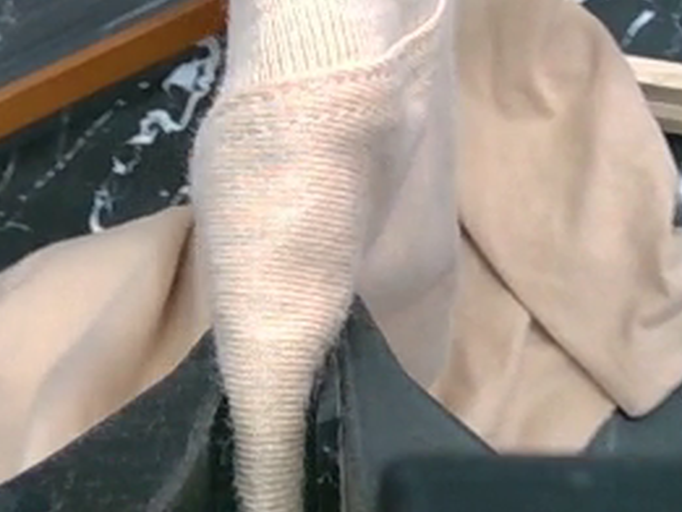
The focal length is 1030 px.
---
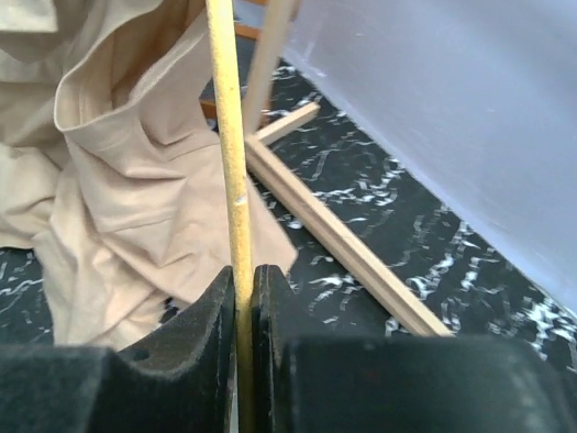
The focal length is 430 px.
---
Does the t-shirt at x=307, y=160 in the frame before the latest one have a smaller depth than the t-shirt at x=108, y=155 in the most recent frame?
yep

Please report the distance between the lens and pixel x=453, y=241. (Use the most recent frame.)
approximately 55.8 cm

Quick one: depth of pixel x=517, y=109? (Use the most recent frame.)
approximately 49.2 cm

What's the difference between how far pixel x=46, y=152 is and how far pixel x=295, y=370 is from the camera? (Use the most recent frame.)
approximately 36.4 cm

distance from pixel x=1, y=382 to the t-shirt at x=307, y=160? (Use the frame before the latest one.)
approximately 30.2 cm

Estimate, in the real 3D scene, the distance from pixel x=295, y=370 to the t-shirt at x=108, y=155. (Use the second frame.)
approximately 31.6 cm

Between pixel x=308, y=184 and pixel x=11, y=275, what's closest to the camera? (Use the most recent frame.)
pixel x=11, y=275

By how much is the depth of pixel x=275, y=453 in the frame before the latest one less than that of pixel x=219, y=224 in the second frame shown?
33.7 cm

